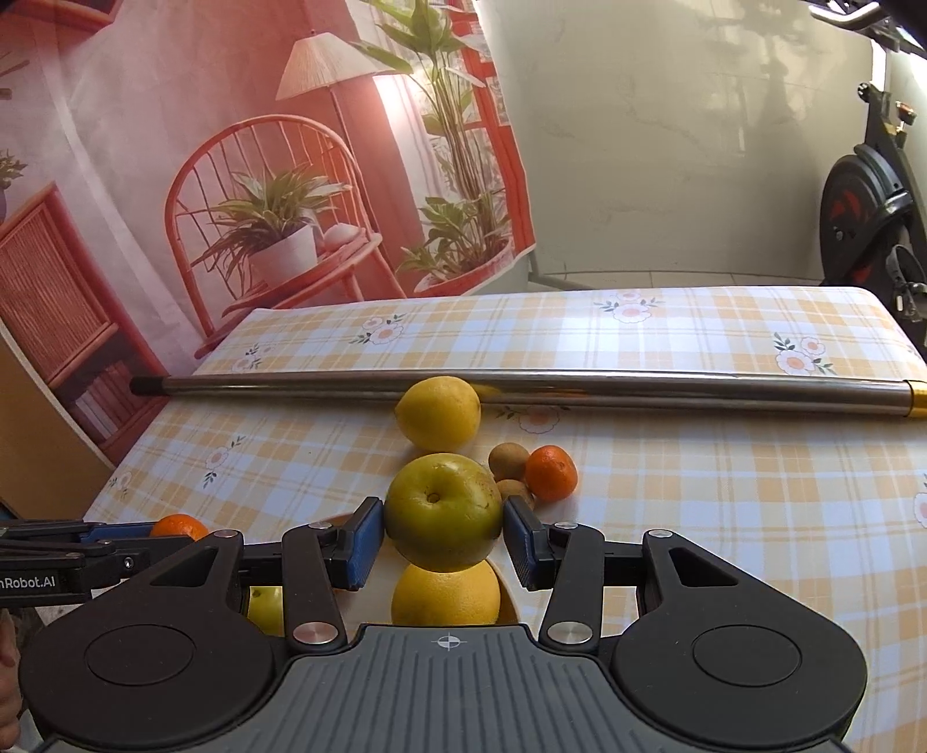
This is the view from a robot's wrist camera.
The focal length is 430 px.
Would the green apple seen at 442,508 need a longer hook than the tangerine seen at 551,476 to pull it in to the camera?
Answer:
no
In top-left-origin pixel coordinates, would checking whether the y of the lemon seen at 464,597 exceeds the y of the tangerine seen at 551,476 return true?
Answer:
yes
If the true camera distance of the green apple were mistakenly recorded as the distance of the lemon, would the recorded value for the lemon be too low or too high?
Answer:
too low
